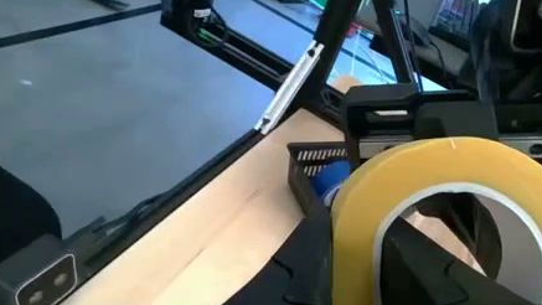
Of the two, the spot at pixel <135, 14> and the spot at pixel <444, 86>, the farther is the spot at pixel <135, 14>.
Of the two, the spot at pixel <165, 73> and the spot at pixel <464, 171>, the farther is the spot at pixel <165, 73>.
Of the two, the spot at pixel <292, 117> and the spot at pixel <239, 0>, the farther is the spot at pixel <239, 0>.
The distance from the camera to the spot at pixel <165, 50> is 2.33 m.
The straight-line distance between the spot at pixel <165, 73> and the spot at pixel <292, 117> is 1.70 m.
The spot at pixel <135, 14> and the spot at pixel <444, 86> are 2.23 m apart.
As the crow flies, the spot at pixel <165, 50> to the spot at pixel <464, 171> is 2.40 m.
